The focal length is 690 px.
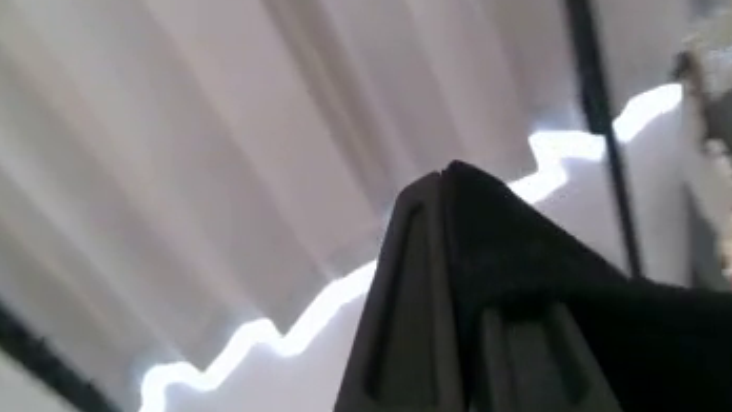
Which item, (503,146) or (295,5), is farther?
(503,146)

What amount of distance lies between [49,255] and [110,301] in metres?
0.144

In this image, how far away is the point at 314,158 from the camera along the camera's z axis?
49.66 inches

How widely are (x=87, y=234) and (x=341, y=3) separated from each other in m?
0.586

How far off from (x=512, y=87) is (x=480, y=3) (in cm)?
19.4

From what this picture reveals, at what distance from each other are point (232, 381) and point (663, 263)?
86.6cm

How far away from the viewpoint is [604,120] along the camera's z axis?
2.817 ft

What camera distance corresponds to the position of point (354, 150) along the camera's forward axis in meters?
1.289

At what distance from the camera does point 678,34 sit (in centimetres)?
143.9

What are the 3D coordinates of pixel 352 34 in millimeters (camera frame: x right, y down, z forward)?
(-22, -293, 1174)

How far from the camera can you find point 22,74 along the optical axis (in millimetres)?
1032

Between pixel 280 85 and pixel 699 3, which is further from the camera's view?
pixel 699 3

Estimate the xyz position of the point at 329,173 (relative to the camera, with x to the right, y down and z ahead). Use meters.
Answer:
(-0.067, -0.060, 1.288)

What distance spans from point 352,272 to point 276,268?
0.168 meters

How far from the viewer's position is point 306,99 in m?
1.199

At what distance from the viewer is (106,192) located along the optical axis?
116.6 centimetres

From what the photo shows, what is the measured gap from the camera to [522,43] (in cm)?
131.9

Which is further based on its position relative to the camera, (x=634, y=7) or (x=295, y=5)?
(x=634, y=7)

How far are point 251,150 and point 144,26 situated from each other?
0.274 meters

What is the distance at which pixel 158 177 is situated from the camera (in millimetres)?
1170

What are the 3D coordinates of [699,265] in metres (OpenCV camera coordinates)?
(0.492, 0.089, 0.988)
